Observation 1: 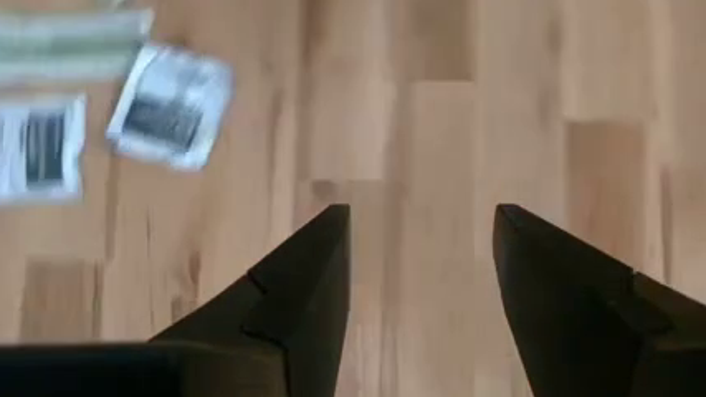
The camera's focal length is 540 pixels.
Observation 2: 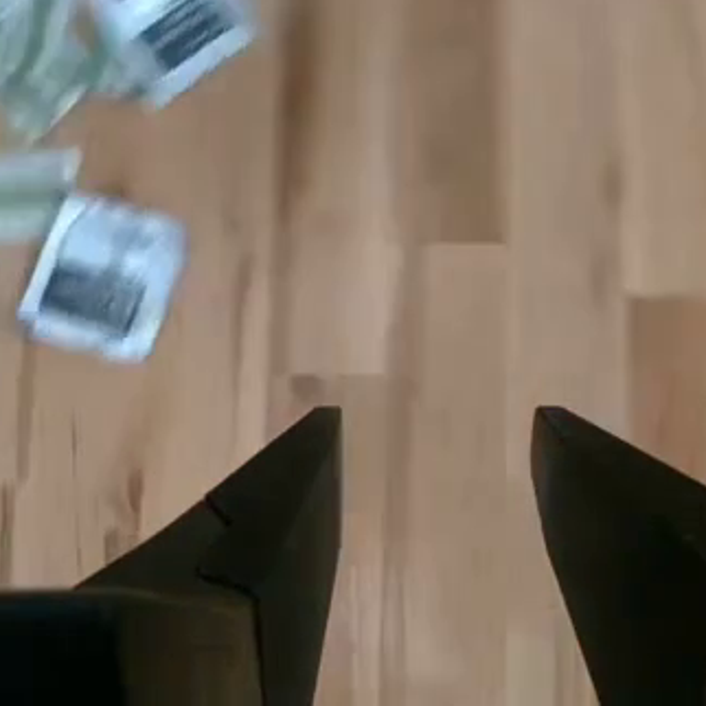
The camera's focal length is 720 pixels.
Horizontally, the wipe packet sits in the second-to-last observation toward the left.
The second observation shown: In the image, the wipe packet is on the left.
